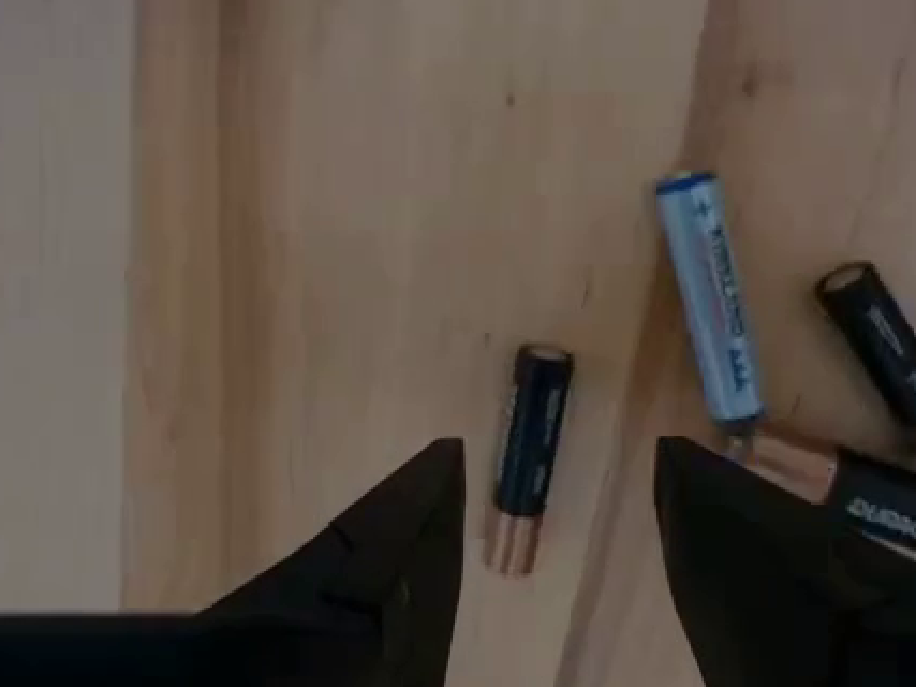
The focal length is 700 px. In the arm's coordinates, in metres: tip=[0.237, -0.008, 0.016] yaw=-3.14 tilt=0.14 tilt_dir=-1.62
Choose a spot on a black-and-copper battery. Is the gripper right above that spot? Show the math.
Black-and-copper battery: pixel (543, 363)
Where the gripper would land: (545, 435)
Offset right in the image: about 0.000 m
Offset up in the image: about 0.014 m
Image right, in the arm's axes = (cos(yaw), sin(yaw)) = (cos(-3.14), sin(-3.14)) = (-1.000, -0.002)
Image up, in the arm's axes = (-sin(yaw), cos(yaw)) = (0.002, -1.000)
Move = offset right * image right + offset up * image up = 0.000 * (-1.000, -0.002) + 0.014 * (0.002, -1.000) = (0.000, -0.014) m
New position = tip + move = (0.237, -0.008) + (0.000, -0.014) = (0.237, -0.022) m
Length of the move = sqrt(0.000^2 + (-0.014)^2) = 0.014 m
Lined up (within 0.02 m)? 0.014 < 0.02, so yes
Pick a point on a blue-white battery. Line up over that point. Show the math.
Blue-white battery: pixel (691, 189)
Where the gripper would land: (545, 435)
Offset right in the image: about 0.023 m
Offset up in the image: about 0.043 m
Image right, in the arm's axes = (cos(yaw), sin(yaw)) = (cos(-3.14), sin(-3.14)) = (-1.000, -0.002)
Image up, in the arm's axes = (-sin(yaw), cos(yaw)) = (0.002, -1.000)
Move = offset right * image right + offset up * image up = 0.023 * (-1.000, -0.002) + 0.043 * (0.002, -1.000) = (-0.023, -0.043) m
New position = tip + move = (0.237, -0.008) + (-0.023, -0.043) = (0.214, -0.051) m
Length of the move = sqrt((-0.023)^2 + (-0.043)^2) = 0.049 m
Lined up already (within 0.02 m)? 0.049 >= 0.02, so no
